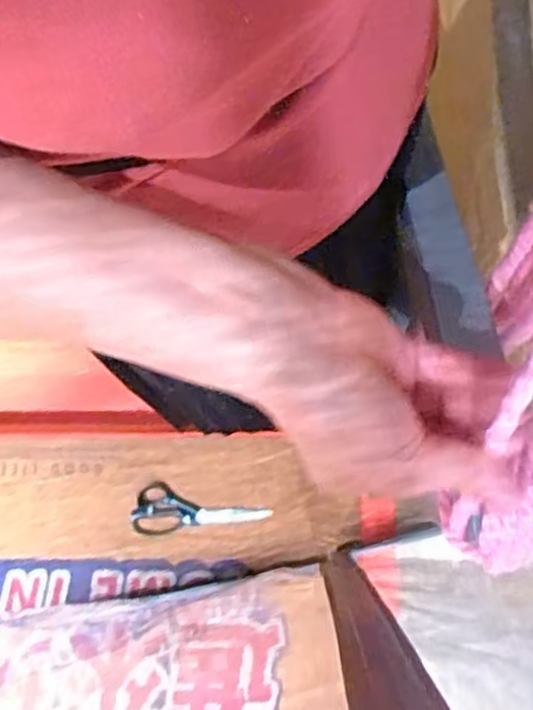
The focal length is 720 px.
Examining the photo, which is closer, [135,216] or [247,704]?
[135,216]

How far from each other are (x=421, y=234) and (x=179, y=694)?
0.803 meters

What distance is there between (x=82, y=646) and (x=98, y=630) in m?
0.030

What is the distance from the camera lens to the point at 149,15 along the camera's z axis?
203mm

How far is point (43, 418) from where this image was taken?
43.99 inches

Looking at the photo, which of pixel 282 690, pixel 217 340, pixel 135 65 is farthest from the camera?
pixel 282 690

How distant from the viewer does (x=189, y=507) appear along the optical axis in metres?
1.054

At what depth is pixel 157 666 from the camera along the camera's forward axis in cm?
104.5

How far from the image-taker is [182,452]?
108.0 cm

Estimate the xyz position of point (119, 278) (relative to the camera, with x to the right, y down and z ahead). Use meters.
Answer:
(-0.056, -0.030, 0.279)

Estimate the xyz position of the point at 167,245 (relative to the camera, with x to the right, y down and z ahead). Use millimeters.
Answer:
(-39, -44, 286)

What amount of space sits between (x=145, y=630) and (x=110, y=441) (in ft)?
0.869

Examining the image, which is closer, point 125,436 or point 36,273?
point 36,273

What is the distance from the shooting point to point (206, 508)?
105.7cm

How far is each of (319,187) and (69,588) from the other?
836 millimetres

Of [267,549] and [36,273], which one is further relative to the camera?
[267,549]

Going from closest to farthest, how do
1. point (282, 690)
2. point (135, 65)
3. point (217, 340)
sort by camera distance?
point (135, 65) → point (217, 340) → point (282, 690)

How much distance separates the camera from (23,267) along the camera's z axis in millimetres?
279

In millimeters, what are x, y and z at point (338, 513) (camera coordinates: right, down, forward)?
(103, 226, 1046)

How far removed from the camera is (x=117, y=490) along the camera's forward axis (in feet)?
3.504

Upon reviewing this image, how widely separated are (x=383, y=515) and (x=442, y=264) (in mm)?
648

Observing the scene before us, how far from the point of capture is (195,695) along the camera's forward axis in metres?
1.031

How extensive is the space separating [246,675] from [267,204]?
81.1 centimetres
